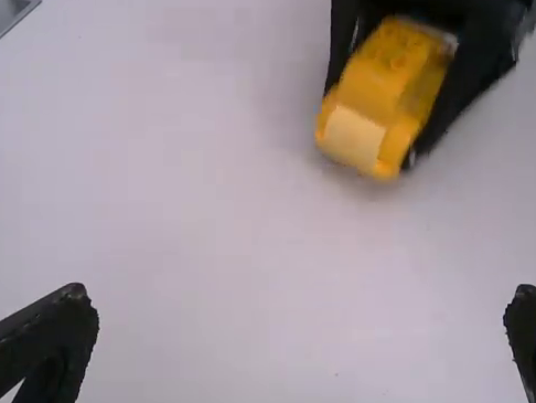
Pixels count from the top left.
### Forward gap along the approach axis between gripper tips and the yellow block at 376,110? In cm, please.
13.9 centimeters

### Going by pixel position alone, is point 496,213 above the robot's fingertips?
yes

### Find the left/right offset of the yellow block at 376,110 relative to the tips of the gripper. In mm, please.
right by 41 millimeters

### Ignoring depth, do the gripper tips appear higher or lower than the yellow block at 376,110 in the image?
lower

